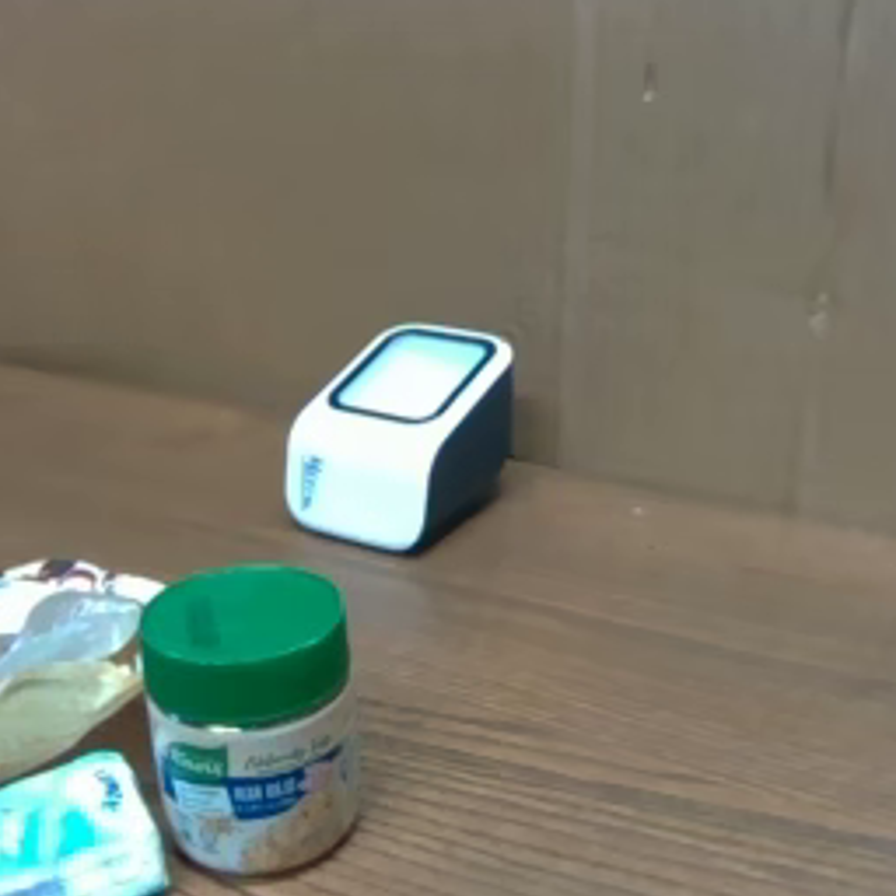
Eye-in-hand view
- How wide should I open the fingers to get around the jar?
- roughly 0.065 metres
- Looking at this picture, how long is the jar?
- 0.101 metres.
